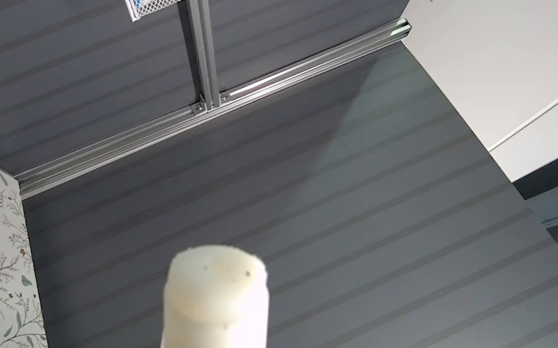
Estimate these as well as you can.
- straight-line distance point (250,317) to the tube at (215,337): 0.8cm
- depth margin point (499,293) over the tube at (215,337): 63.3cm
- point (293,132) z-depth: 78.0cm
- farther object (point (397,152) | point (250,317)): Point (397,152)
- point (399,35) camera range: 87.1cm
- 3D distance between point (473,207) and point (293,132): 36.9cm
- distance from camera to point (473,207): 75.2cm
